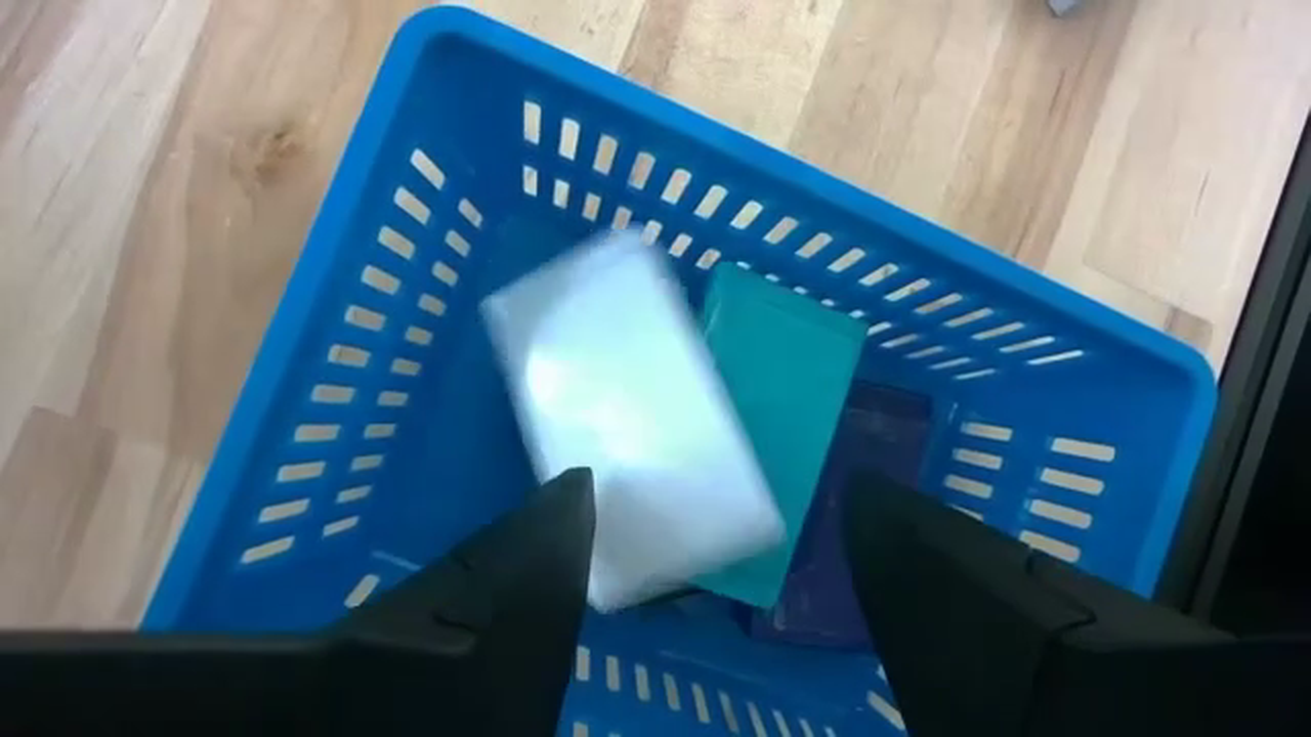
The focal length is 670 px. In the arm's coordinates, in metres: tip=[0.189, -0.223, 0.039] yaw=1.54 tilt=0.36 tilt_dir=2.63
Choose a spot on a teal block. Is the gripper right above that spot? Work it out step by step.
Teal block: pixel (789, 400)
Going straight down, the gripper lands at: (708, 480)
Offset right in the picture ≈ 0.019 m
Offset up in the picture ≈ 0.014 m
Picture right, in the arm's axes = (cos(yaw), sin(yaw)) = (cos(1.54), sin(1.54)) = (0.031, 1.000)
Picture up, in the arm's axes = (-sin(yaw), cos(yaw)) = (-1.000, 0.031)
Move = offset right × picture right + offset up × picture up = 0.019 × (0.031, 1.000) + 0.014 × (-1.000, 0.031) = (-0.013, 0.019) m
Goal = tip + move = (0.189, -0.223) + (-0.013, 0.019) = (0.176, -0.204) m
Distance to move = √((-0.013)² + 0.019²) = 0.023 m
Lined up (within 0.02 m)? 0.023 ≥ 0.02, so no
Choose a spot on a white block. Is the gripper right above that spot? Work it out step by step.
White block: pixel (623, 443)
Going straight down, the gripper lands at: (708, 480)
Offset right in the picture ≈ -0.015 m
Offset up in the picture ≈ 0.007 m
Picture right, in the arm's axes = (cos(yaw), sin(yaw)) = (cos(1.54), sin(1.54)) = (0.031, 1.000)
Picture up, in the arm's axes = (-sin(yaw), cos(yaw)) = (-1.000, 0.031)
Move = offset right × picture right + offset up × picture up = -0.015 × (0.031, 1.000) + 0.007 × (-1.000, 0.031) = (-0.007, -0.015) m
Goal = tip + move = (0.189, -0.223) + (-0.007, -0.015) = (0.182, -0.238) m
Distance to move = √((-0.007)² + (-0.015)²) = 0.017 m
Lined up (within 0.02 m)? 0.017 < 0.02, so yes
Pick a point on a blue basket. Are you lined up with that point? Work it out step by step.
Blue basket: pixel (308, 389)
Going straight down, the gripper lands at: (708, 480)
Offset right in the picture ≈ -0.066 m
Offset up in the picture ≈ 0.017 m
Picture right, in the arm's axes = (cos(yaw), sin(yaw)) = (cos(1.54), sin(1.54)) = (0.031, 1.000)
Picture up, in the arm's axes = (-sin(yaw), cos(yaw)) = (-1.000, 0.031)
Move = offset right × picture right + offset up × picture up = -0.066 × (0.031, 1.000) + 0.017 × (-1.000, 0.031) = (-0.019, -0.065) m
Goal = tip + move = (0.189, -0.223) + (-0.019, -0.065) = (0.170, -0.288) m
Distance to move = √((-0.019)² + (-0.065)²) = 0.068 m
Lined up (within 0.02 m)? 0.068 ≥ 0.02, so no
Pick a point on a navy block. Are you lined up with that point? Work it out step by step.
Navy block: pixel (826, 570)
Going straight down, the gripper lands at: (708, 480)
Offset right in the picture ≈ 0.034 m
Offset up in the picture ≈ -0.026 m
Picture right, in the arm's axes = (cos(yaw), sin(yaw)) = (cos(1.54), sin(1.54)) = (0.031, 1.000)
Picture up, in the arm's axes = (-sin(yaw), cos(yaw)) = (-1.000, 0.031)
Move = offset right × picture right + offset up × picture up = 0.034 × (0.031, 1.000) + (-0.026) × (-1.000, 0.031) = (0.027, 0.033) m
Goal = tip + move = (0.189, -0.223) + (0.027, 0.033) = (0.216, -0.190) m
Distance to move = √(0.027² + 0.033²) = 0.043 m
Lined up (within 0.02 m)? 0.043 ≥ 0.02, so no
